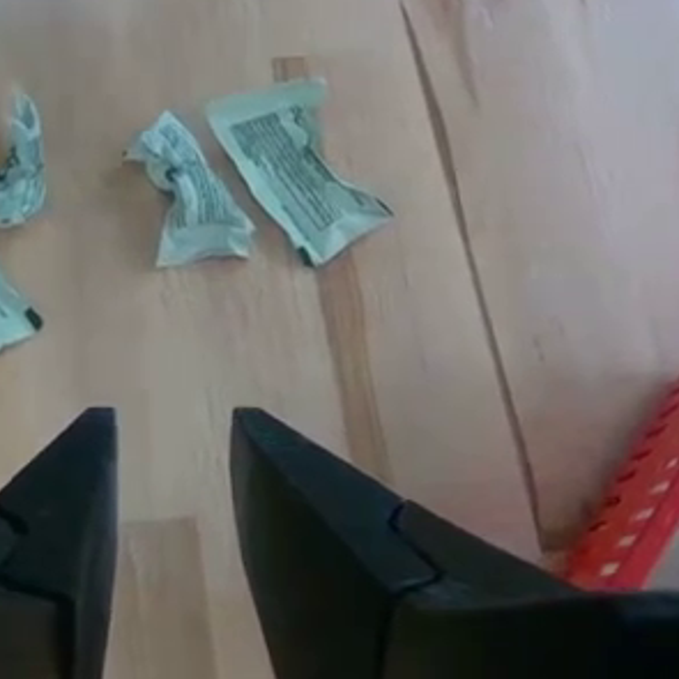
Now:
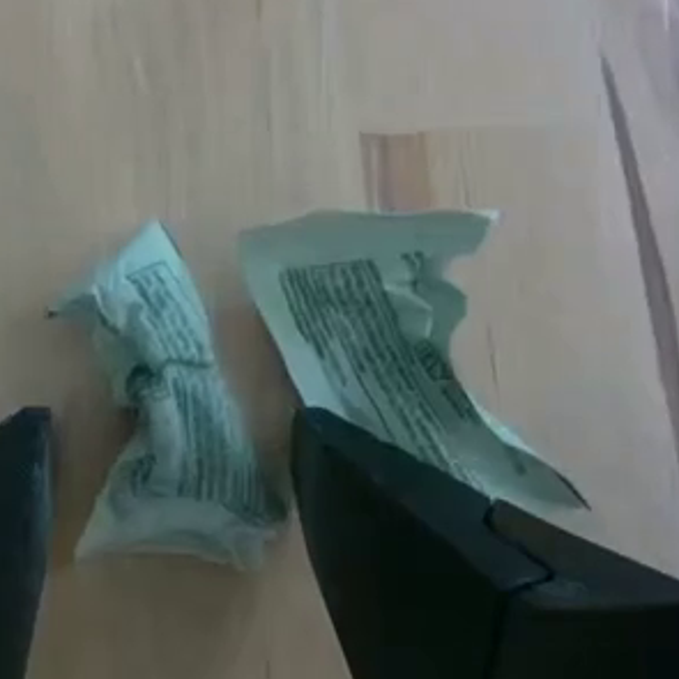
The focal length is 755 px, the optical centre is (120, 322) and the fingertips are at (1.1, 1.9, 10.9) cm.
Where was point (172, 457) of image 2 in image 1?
[193, 205]
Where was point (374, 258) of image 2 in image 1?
[275, 112]
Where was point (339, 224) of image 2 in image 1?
[254, 96]
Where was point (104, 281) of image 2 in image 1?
[148, 135]
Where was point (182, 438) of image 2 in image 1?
[196, 194]
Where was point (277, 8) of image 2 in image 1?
[224, 8]
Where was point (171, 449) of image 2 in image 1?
[192, 201]
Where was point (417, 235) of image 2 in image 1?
[294, 97]
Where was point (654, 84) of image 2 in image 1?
[431, 13]
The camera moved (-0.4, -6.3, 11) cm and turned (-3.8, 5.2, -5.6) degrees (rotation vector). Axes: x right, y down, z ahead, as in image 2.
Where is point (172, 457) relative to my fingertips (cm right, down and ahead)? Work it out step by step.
Match in image 1: (193, 205)
Lens distortion: small
With the camera's turn undone = (193, 205) rotated by (3.8, -5.2, 5.6) degrees = (138, 158)
Parallax in y = 158 - 457 = -299 px
Pixels from centre = 158 - 322 = -164 px
Depth = (focal length * move down - pixels from centre * move ahead) / parallax = (755 * (-6.3) - (-164) * 11) / (-299) = (-4756.5 - (-1804)) / (-299) = -2952.5 / (-299) = 9.9 cm
Right of the camera = (x - centre x) * depth / focal length = (172 - 120) * 9.9 / 755 = 0.7 cm
Down from the camera = (y - centre y) * depth / focal length = (457 - 322) * 9.9 / 755 = 1.8 cm
From the fingertips = (right, down, depth) - fingertips = (0.7, 1.8, 9.9) - (1.1, 1.9, 10.9) = (-0.4, -0.1, -1.0) cm
Between the fingers? yes
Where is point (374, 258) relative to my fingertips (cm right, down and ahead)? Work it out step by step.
Match in image 1: (275, 112)
Lens distortion: small
With the camera's turn undone = (275, 112) rotated by (3.8, -5.2, 5.6) degrees = (229, 74)
Parallax in y = 74 - 258 = -184 px
Pixels from centre = 74 - 322 = -248 px
Depth = (focal length * move down - pixels from centre * move ahead) / parallax = (755 * (-6.3) - (-248) * 11) / (-184) = (-4756.5 - (-2728)) / (-184) = -2028.5 / (-184) = 11.0 cm
Right of the camera = (x - centre x) * depth / focal length = (374 - 120) * 11.0 / 755 = 3.7 cm
Down from the camera = (y - centre y) * depth / focal length = (258 - 322) * 11.0 / 755 = -0.9 cm
From the fingertips = (right, down, depth) - fingertips = (3.7, -0.9, 11.0) - (1.1, 1.9, 10.9) = (2.6, -2.8, 0.1) cm
Between the fingers? no
